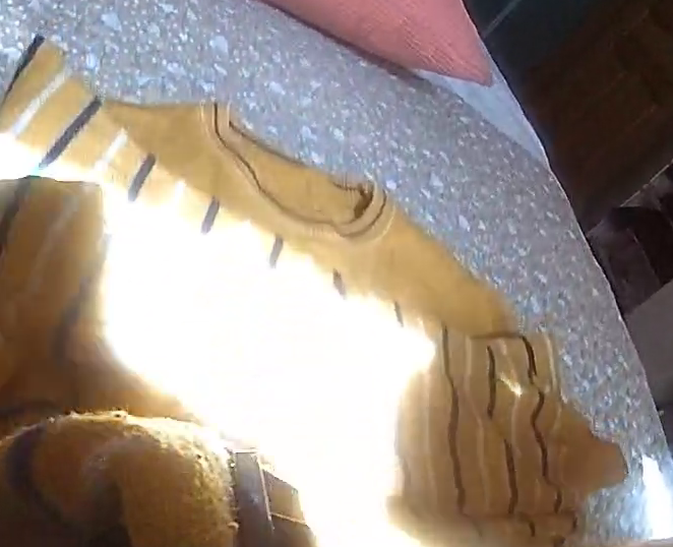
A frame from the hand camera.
Of point 593,340 and point 99,463, the more remote from the camera is point 593,340.
For point 624,73 versus point 54,505, the deeper object is point 624,73.
By my estimate, point 200,283 is 0.29 metres from the camera.
The camera sees point 135,49 at a depth of 0.40 metres.
The depth of point 396,269 is 0.42 metres.
The direct distance between point 396,269 and point 624,73 works out to 2.86 metres.
